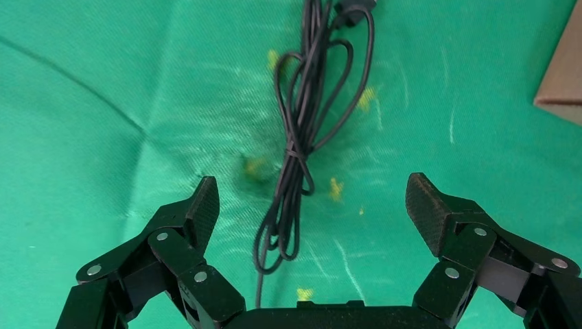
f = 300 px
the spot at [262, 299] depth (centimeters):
20.6
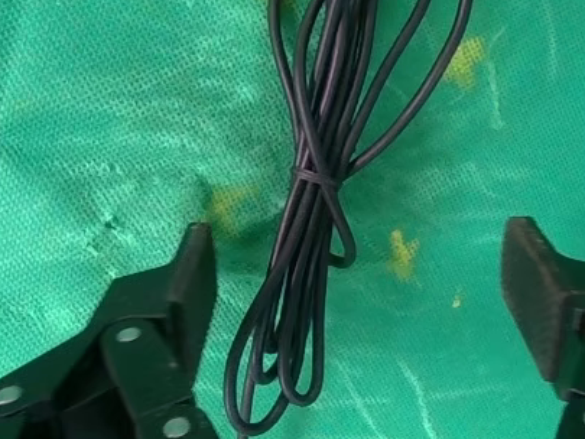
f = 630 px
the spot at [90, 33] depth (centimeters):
15.8
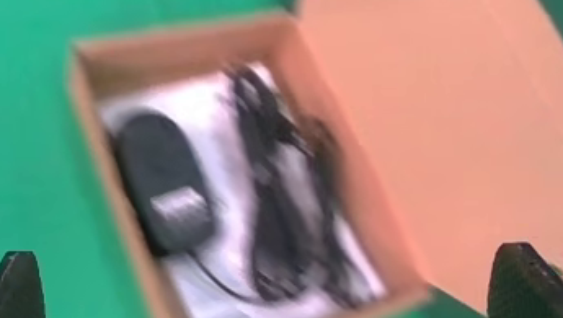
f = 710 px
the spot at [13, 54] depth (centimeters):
49.7
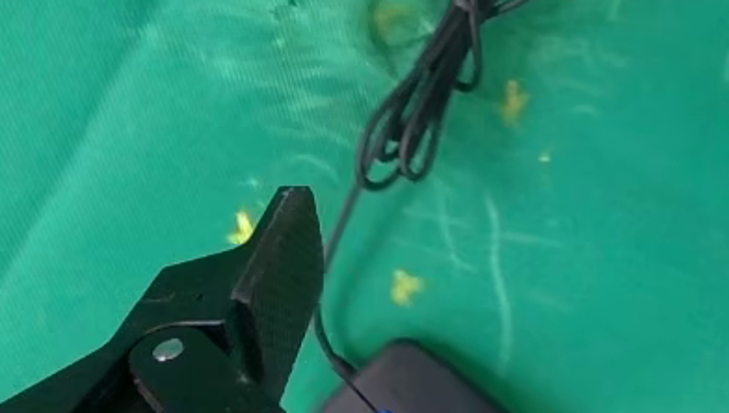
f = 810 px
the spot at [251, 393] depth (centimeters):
9.7
